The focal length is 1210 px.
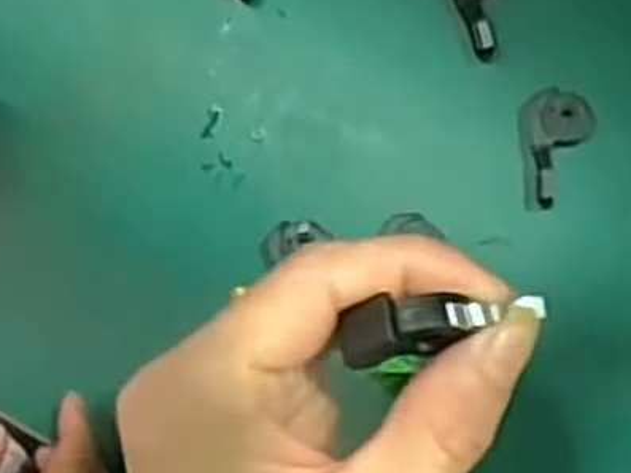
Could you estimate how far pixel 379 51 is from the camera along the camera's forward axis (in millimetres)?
501

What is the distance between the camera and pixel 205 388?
21.8 centimetres

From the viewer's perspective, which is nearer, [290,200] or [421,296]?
[421,296]

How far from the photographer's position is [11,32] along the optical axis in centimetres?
52.7

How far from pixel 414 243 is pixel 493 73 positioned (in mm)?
271

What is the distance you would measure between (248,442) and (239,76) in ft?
1.021

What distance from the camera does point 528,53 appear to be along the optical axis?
484 millimetres

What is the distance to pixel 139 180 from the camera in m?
0.513

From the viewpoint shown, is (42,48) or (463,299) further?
(42,48)

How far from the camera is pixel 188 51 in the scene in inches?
20.31

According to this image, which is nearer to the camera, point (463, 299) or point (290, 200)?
point (463, 299)

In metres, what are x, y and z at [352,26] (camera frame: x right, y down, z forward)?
(0.016, -0.086, 0.504)

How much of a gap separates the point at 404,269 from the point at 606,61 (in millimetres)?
279

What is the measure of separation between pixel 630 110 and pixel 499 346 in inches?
10.65

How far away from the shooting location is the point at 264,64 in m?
0.512

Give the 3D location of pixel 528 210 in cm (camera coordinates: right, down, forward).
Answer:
(8.5, -1.1, 48.0)

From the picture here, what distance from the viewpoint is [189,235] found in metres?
0.508

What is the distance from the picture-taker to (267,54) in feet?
1.679

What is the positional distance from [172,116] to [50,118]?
0.051 meters

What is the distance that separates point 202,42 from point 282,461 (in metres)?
0.318

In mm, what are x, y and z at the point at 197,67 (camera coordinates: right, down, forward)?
(-47, -69, 515)
